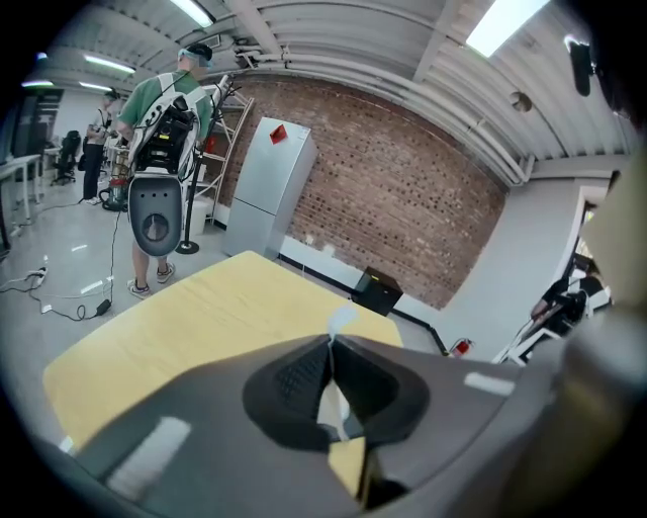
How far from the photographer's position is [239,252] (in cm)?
151.4

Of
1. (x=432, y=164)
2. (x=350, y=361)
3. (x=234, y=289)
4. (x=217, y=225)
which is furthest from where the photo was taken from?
(x=217, y=225)

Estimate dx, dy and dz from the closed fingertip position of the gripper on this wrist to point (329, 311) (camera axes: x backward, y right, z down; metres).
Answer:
(-0.321, -0.006, 0.094)

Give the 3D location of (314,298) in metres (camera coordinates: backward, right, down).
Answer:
(-0.453, -0.040, 0.117)

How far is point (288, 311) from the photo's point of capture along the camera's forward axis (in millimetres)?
360

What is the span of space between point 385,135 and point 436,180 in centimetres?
82.3

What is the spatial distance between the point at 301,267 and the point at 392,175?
1.66m

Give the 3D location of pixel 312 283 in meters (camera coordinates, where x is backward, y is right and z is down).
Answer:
(-0.522, -0.053, 0.081)

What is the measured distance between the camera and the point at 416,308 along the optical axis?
2.06 meters

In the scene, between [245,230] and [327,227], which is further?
[327,227]

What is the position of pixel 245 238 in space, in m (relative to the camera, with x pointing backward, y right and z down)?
(-1.456, -0.857, -0.229)

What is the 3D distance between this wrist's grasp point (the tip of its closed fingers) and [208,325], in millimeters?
260

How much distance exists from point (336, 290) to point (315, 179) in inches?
57.53

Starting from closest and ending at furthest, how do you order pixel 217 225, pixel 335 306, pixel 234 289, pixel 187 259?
pixel 234 289, pixel 335 306, pixel 187 259, pixel 217 225

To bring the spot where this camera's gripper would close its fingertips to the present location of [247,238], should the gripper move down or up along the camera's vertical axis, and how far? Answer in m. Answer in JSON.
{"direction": "up", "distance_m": 0.282}

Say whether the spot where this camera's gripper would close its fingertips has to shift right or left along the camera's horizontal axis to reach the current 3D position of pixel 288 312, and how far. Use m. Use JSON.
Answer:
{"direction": "left", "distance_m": 0.105}

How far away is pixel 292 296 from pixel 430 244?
1994 millimetres

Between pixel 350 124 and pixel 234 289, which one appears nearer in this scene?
pixel 234 289

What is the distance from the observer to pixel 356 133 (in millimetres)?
1499

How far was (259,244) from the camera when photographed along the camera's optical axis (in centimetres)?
146.1

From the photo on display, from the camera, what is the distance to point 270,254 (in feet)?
5.60

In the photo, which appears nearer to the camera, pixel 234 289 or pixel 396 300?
pixel 234 289

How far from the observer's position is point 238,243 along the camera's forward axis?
1.49 m

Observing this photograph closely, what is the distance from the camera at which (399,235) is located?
1.80 meters

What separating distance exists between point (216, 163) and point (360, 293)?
9.108 ft

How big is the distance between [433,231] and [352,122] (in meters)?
1.68

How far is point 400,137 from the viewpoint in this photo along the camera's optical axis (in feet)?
4.70
